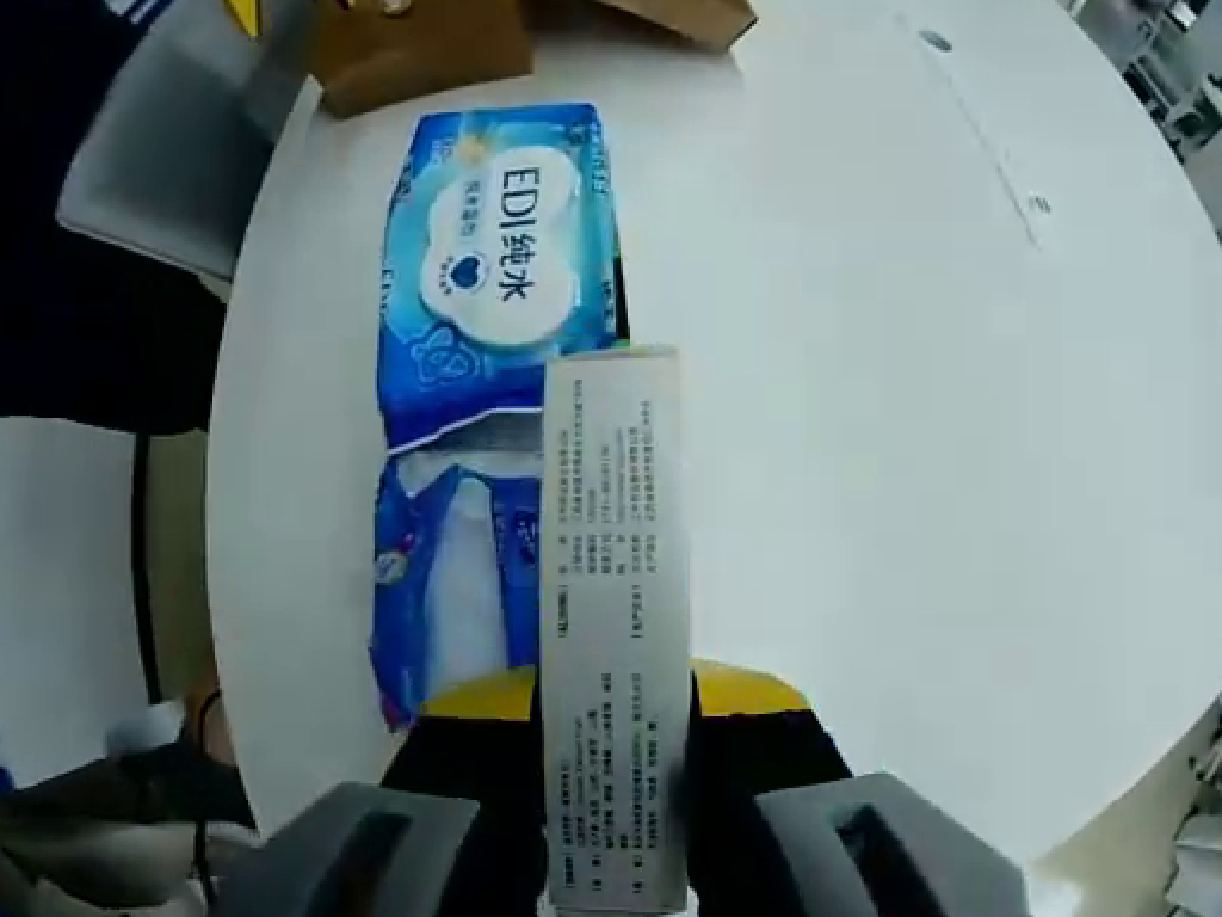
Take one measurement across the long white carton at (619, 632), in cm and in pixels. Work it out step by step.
Physical size: about 2.7 cm
Edge pixels: (542, 632), (688, 632)
Size in pixels = 688 - 542 = 146 px
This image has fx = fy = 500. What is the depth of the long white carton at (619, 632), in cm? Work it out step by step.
Depth = focal length * physical size / size in pixels = 500 * 2.7 / 146 = 9.2 cm
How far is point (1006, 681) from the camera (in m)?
0.196
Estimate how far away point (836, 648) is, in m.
0.208
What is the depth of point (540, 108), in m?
0.222
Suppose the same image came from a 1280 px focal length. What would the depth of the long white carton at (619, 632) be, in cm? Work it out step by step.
Depth = focal length * physical size / size in pixels = 1280 * 2.7 / 146 = 23.7 cm
